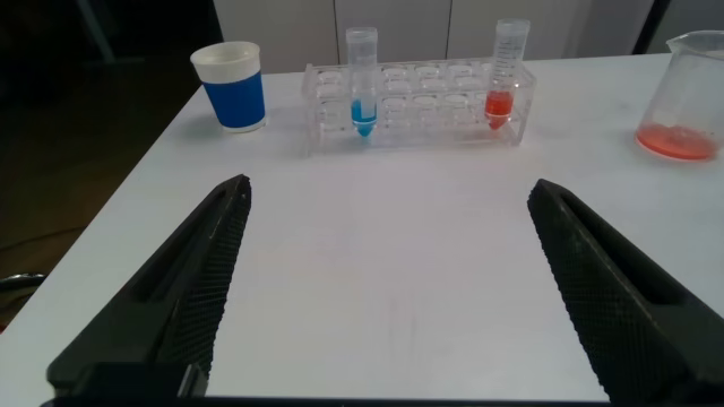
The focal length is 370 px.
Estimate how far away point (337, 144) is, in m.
0.425
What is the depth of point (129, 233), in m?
0.334
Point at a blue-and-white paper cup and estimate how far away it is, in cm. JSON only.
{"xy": [227, 66], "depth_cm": 39.7}
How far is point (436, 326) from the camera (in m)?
0.246
